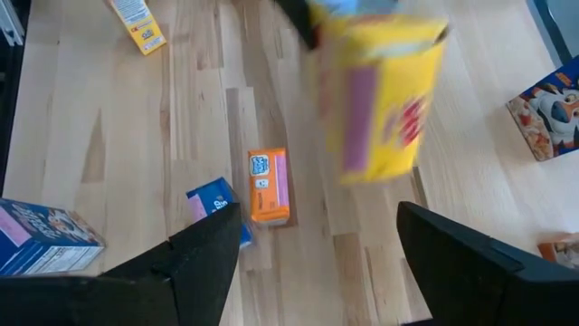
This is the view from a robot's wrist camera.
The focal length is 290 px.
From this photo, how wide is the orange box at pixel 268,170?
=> About 38 mm, judging by the image.
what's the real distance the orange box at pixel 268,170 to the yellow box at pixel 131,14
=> Best guess: 310 mm.
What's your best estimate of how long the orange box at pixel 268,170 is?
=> Roughly 80 mm at its longest.
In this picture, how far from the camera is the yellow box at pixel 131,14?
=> Roughly 406 mm from the viewpoint.
